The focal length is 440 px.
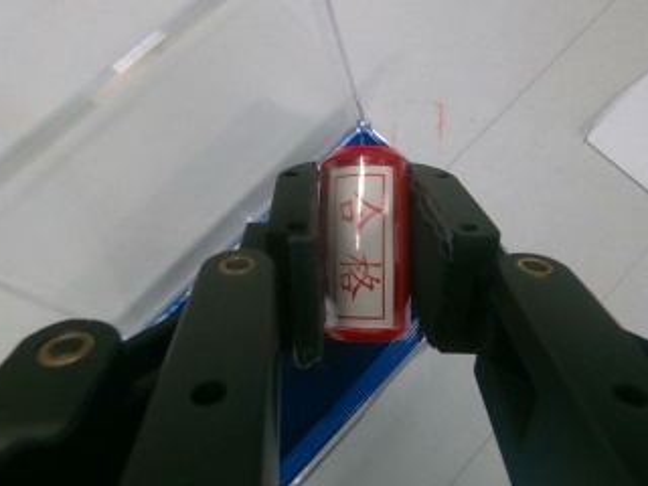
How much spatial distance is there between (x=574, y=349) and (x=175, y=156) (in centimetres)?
19.1

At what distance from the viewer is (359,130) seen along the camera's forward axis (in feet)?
0.633

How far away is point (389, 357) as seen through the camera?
0.175 m

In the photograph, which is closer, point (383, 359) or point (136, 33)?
point (383, 359)

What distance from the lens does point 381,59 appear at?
8.65 inches

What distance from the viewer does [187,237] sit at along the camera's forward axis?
0.202m

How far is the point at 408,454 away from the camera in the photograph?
0.181 metres

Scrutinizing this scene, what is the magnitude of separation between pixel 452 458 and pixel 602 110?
0.587 feet

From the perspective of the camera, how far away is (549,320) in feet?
0.217

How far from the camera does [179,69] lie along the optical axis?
0.220 metres

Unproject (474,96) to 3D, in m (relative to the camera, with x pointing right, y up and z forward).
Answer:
(0.074, 0.072, 0.215)

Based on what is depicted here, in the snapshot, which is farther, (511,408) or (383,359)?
(383,359)

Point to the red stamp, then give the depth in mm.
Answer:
(365, 246), 98 mm

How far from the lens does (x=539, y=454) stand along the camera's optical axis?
0.205 feet

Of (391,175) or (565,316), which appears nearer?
(565,316)

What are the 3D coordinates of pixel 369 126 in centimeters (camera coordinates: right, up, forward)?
(2.0, 5.2, 19.5)

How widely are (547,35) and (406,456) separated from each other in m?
0.215

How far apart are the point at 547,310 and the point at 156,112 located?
20.1 cm
